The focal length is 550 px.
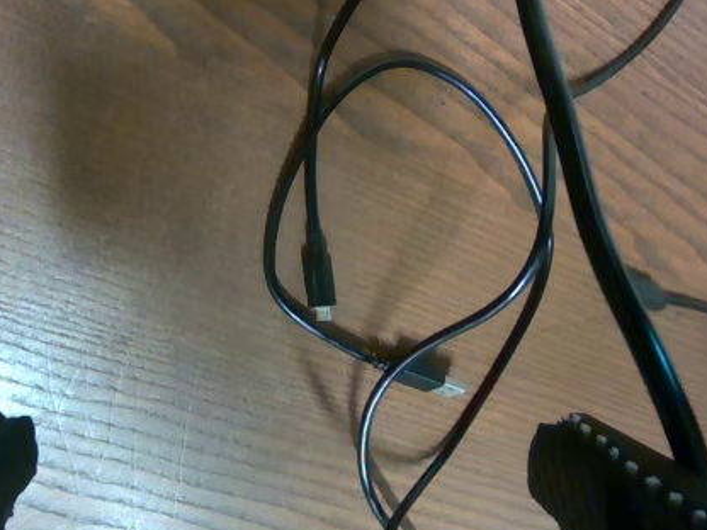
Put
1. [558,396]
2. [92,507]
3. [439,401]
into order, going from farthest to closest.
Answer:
[558,396] > [439,401] > [92,507]

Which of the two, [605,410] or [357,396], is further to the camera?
[605,410]

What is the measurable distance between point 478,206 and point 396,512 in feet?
0.478

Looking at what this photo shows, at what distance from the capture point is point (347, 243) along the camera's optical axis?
0.768ft

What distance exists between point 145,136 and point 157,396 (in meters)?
0.100

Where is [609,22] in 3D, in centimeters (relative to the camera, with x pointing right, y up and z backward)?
(12.1, 11.6, -27.7)

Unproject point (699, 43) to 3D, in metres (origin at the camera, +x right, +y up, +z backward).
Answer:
(0.177, 0.114, -0.303)

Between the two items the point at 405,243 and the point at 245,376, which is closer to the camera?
the point at 245,376

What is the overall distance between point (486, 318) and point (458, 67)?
115 millimetres

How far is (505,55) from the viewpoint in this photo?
25.5 cm

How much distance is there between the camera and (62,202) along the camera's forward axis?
18.5 centimetres

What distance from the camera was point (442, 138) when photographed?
0.246 metres

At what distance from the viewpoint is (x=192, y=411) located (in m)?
0.215

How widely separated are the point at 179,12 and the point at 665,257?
0.890ft

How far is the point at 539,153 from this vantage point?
0.270 m

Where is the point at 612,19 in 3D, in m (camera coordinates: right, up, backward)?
(0.123, 0.118, -0.277)

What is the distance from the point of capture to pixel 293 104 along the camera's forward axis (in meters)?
0.216

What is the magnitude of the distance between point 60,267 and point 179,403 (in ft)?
0.229

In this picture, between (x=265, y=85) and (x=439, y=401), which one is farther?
(x=439, y=401)

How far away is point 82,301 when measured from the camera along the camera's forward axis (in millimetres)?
192

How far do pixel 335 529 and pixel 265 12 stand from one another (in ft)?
0.726

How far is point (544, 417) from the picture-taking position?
0.292m

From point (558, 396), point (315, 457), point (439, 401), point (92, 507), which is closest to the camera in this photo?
point (92, 507)
